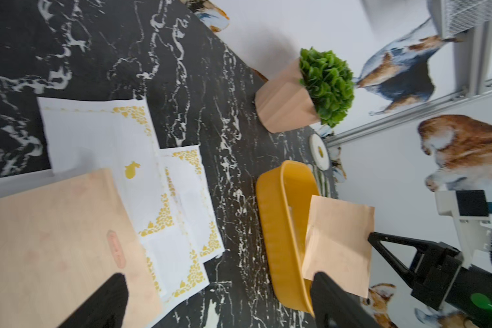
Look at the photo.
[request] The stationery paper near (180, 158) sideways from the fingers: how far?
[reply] 0.054 m left or so.
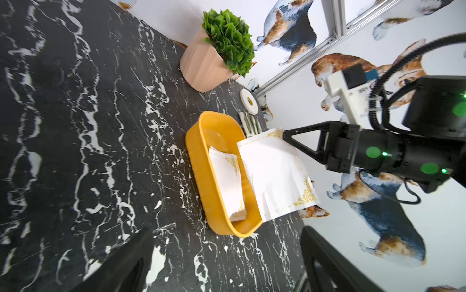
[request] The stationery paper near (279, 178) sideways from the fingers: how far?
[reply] 0.090 m right or so.
